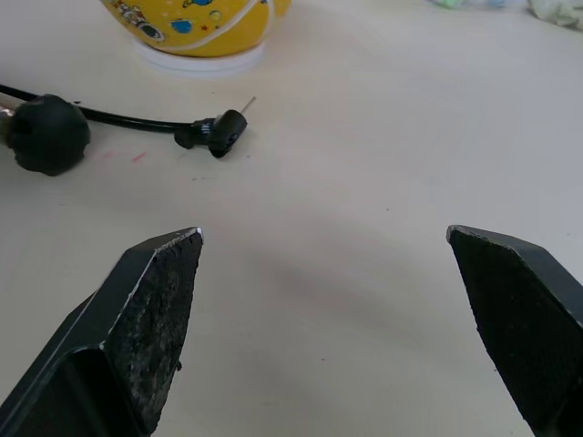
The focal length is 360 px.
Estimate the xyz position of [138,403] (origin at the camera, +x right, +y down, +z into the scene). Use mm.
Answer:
(-27, 33, 63)

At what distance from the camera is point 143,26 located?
0.866 feet

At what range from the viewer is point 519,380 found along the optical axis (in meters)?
0.071

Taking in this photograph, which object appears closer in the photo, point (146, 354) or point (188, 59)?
point (146, 354)

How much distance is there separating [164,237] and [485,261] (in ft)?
0.252

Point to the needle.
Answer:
(249, 104)

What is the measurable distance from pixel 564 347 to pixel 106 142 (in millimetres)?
253

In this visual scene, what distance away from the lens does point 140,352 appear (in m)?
0.065

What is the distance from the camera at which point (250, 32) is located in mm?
280

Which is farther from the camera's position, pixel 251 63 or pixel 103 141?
pixel 251 63

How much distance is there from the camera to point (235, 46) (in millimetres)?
288

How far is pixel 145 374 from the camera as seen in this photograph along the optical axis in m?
0.066

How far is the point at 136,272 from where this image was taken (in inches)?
2.67

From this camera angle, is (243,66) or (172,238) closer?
(172,238)

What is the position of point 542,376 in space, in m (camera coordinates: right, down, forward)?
(0.046, 0.029, 0.065)

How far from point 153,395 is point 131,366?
0.010 meters

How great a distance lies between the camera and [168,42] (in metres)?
0.274

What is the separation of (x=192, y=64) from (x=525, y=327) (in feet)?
0.979
